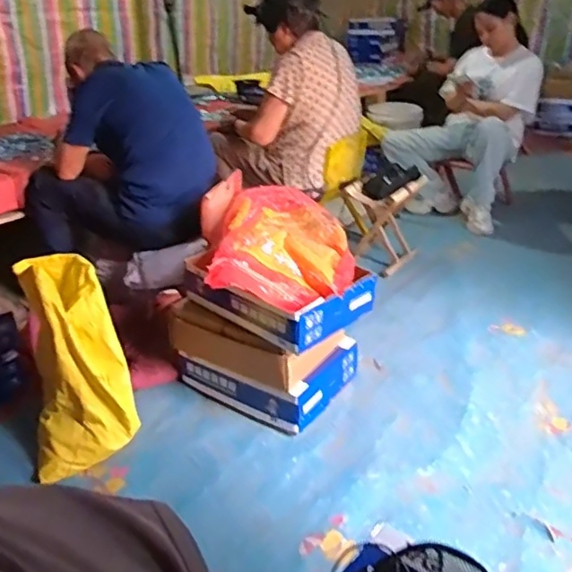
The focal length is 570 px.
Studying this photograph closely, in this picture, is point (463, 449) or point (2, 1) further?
point (2, 1)

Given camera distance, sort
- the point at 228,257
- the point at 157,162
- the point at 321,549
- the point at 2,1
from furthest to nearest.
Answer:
the point at 2,1 → the point at 157,162 → the point at 228,257 → the point at 321,549

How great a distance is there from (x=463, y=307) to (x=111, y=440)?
1200 millimetres

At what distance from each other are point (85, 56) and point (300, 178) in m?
0.856

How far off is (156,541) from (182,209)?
146.7cm

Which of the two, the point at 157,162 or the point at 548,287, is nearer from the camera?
the point at 157,162

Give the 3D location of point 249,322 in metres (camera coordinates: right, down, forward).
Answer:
(-0.088, 0.087, 1.380)

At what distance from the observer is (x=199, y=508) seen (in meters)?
1.280

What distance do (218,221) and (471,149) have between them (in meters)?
1.274

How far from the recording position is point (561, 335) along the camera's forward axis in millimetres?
1775

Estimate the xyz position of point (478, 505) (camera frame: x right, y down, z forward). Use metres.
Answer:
(0.401, 0.457, 1.237)

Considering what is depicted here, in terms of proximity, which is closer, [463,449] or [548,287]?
[463,449]

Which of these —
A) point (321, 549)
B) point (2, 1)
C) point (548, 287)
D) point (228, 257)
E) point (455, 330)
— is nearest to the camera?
point (321, 549)

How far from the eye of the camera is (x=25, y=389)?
158.5 cm

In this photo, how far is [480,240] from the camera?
2339mm

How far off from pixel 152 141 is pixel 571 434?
1338 mm

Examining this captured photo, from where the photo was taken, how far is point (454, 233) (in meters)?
2.424

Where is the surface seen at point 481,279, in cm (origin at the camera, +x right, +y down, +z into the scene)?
(69.3, -2.5, 207.6)

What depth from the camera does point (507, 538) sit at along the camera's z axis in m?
1.162

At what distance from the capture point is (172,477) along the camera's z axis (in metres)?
1.343

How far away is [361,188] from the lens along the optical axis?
214.4 cm

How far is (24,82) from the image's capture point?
2.536m

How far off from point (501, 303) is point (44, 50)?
2219mm
